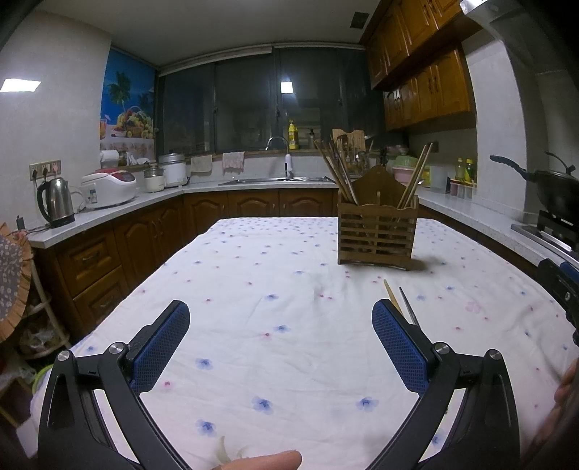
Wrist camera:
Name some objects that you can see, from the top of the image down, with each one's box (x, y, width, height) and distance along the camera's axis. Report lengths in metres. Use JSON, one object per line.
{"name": "yellow bottle", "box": [288, 120, 11, 30], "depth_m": 1.800}
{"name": "kitchen faucet", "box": [266, 136, 28, 44], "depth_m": 1.798}
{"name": "pink towel", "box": [223, 152, 22, 19], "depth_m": 1.910}
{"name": "white rice cooker", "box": [158, 153, 31, 35], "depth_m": 1.659}
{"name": "glass jar", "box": [455, 158, 10, 23], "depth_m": 0.994}
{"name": "white electric pot", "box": [144, 166, 21, 27], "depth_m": 1.468}
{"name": "white rice cooker", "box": [80, 168, 57, 41], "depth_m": 0.893}

